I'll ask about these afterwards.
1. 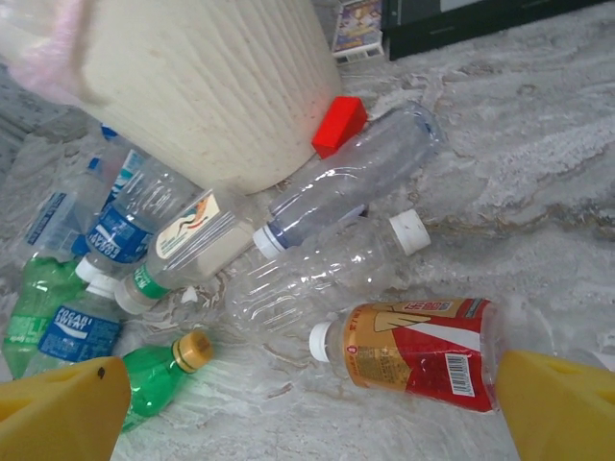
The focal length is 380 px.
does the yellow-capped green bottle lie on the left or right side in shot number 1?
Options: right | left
left
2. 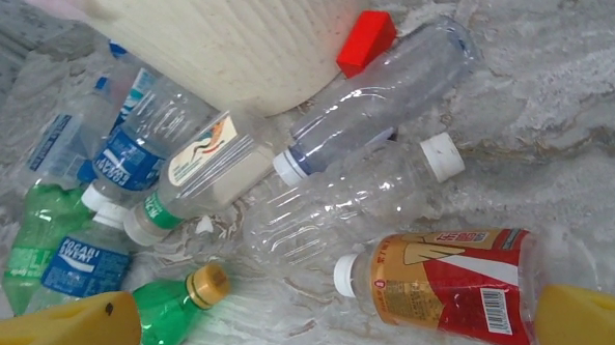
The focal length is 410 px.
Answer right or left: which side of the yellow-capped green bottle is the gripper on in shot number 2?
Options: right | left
right
